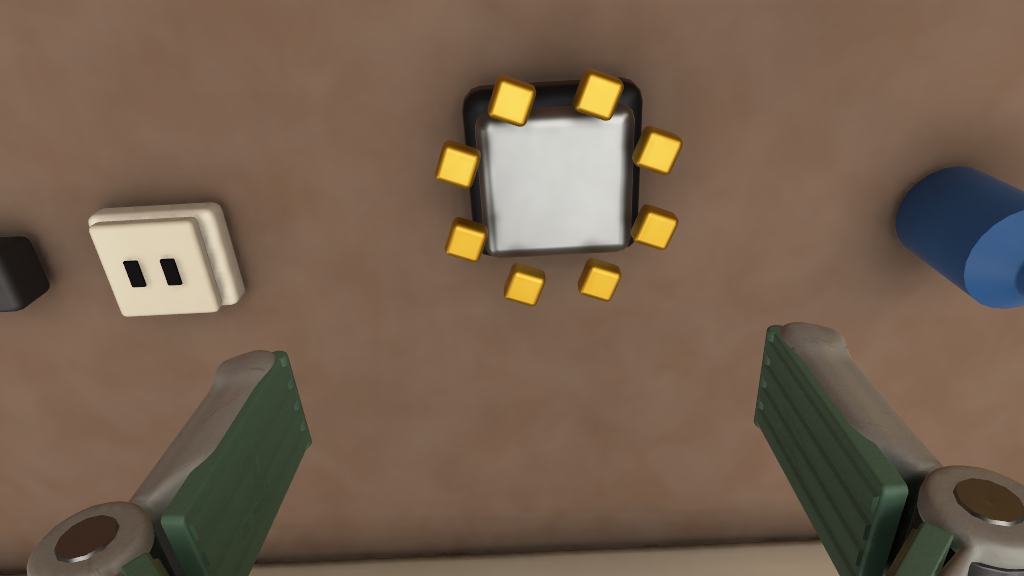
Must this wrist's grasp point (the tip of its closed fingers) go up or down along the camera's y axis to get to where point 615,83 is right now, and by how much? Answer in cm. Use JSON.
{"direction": "up", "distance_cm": 10.7}

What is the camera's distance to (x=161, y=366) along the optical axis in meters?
0.411

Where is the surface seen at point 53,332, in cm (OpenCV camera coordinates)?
(-28.7, 2.8, 39.9)

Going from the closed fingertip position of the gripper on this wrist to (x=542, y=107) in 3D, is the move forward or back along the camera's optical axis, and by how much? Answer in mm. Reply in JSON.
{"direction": "forward", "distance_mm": 165}

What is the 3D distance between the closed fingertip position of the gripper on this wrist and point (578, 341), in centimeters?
27.2

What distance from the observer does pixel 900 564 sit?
7.8 cm

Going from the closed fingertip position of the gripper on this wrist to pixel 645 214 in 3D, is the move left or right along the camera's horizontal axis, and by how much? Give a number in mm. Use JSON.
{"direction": "right", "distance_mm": 60}

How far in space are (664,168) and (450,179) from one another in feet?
0.319

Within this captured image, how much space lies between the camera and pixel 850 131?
0.342 meters

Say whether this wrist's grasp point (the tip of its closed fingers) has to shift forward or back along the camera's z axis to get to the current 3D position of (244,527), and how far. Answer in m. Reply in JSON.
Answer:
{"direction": "back", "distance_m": 0.026}

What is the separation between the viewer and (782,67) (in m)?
0.326

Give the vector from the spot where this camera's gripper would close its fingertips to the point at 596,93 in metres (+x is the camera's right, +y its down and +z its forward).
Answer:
(0.033, -0.104, 0.138)

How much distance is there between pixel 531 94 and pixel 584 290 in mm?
99

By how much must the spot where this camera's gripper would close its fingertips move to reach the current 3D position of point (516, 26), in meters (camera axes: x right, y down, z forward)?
(-0.001, -0.150, 0.182)

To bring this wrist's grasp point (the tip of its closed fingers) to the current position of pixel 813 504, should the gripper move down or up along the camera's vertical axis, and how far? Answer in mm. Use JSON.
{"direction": "down", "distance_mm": 17}

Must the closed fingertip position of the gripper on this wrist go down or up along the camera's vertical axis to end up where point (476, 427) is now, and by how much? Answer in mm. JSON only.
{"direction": "down", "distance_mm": 75}

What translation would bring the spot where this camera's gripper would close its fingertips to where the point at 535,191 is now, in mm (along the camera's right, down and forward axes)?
(8, -67, 176)

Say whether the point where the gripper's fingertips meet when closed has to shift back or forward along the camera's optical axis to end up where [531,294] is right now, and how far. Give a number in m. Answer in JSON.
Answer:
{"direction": "forward", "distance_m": 0.184}

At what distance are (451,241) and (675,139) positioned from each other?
113 millimetres

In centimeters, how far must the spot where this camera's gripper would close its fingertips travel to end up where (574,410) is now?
30.3
